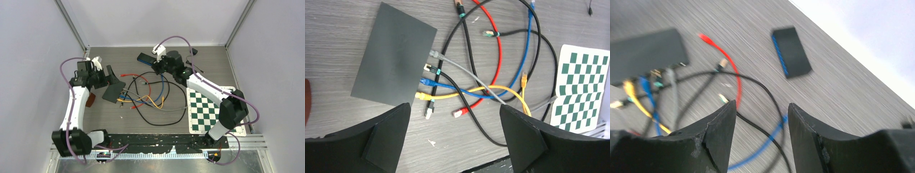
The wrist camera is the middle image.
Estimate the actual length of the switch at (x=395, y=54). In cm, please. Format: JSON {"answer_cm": 15.7}
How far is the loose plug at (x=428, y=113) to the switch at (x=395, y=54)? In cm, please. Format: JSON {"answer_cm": 13.4}
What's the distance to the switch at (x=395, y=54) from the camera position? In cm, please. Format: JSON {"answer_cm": 26.4}
